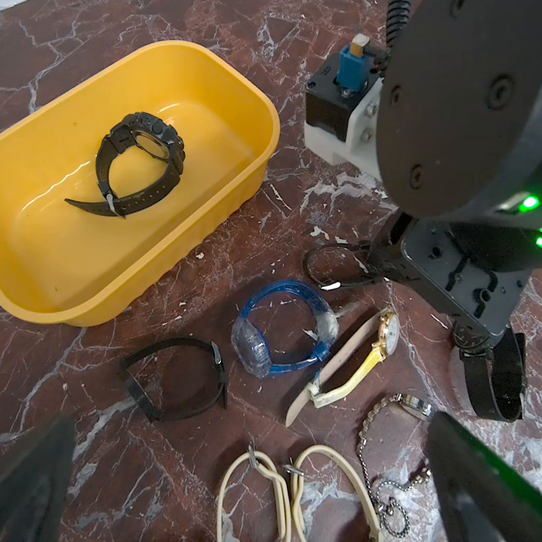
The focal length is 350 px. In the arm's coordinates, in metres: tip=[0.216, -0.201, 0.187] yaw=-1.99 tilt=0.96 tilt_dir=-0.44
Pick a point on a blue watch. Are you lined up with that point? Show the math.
Blue watch: pixel (250, 342)
Going straight down, the gripper lands at: (247, 434)
Offset right in the image ≈ 0.001 m
Offset up in the image ≈ 0.052 m
Image right, in the arm's axes = (cos(yaw), sin(yaw)) = (cos(-1.99), sin(-1.99)) = (-0.407, -0.913)
Image up, in the arm's axes = (-sin(yaw), cos(yaw)) = (0.913, -0.407)
Move = offset right × image right + offset up × image up = 0.001 × (-0.407, -0.913) + 0.052 × (0.913, -0.407) = (0.047, -0.022) m
Goal = tip + move = (0.216, -0.201) + (0.047, -0.022) = (0.263, -0.223) m
Length of the move = √(0.047² + (-0.022)²) = 0.052 m
Lined up (within 0.02 m)? 0.052 ≥ 0.02, so no
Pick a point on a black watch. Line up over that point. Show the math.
Black watch: pixel (141, 131)
Going straight down, the gripper lands at: (247, 434)
Offset right in the image ≈ -0.094 m
Offset up in the image ≈ 0.221 m
Image right, in the arm's axes = (cos(yaw), sin(yaw)) = (cos(-1.99), sin(-1.99)) = (-0.407, -0.913)
Image up, in the arm's axes = (-sin(yaw), cos(yaw)) = (0.913, -0.407)
Move = offset right × image right + offset up × image up = -0.094 × (-0.407, -0.913) + 0.221 × (0.913, -0.407) = (0.240, -0.004) m
Goal = tip + move = (0.216, -0.201) + (0.240, -0.004) = (0.456, -0.205) m
Length of the move = √(0.240² + (-0.004)²) = 0.240 m
Already lined up (within 0.02 m)? 0.240 ≥ 0.02, so no
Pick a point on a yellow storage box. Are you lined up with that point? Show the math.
Yellow storage box: pixel (64, 264)
Going straight down, the gripper lands at: (247, 434)
Offset right in the image ≈ -0.157 m
Offset up in the image ≈ 0.121 m
Image right, in the arm's axes = (cos(yaw), sin(yaw)) = (cos(-1.99), sin(-1.99)) = (-0.407, -0.913)
Image up, in the arm's axes = (-sin(yaw), cos(yaw)) = (0.913, -0.407)
Move = offset right × image right + offset up × image up = -0.157 × (-0.407, -0.913) + 0.121 × (0.913, -0.407) = (0.174, 0.094) m
Goal = tip + move = (0.216, -0.201) + (0.174, 0.094) = (0.390, -0.107) m
Length of the move = √(0.174² + 0.094²) = 0.198 m
Lined up (within 0.02 m)? 0.198 ≥ 0.02, so no
